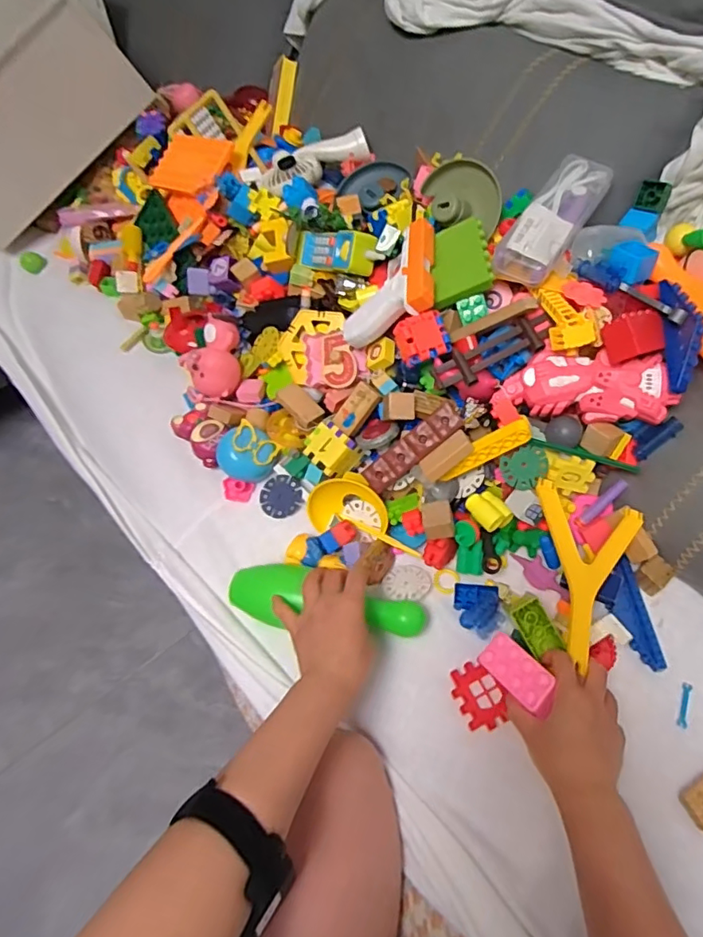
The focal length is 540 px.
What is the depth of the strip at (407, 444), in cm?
58.6
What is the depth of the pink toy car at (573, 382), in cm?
57.3
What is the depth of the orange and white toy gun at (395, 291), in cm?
61.7
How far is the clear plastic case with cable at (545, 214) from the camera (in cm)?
60.4
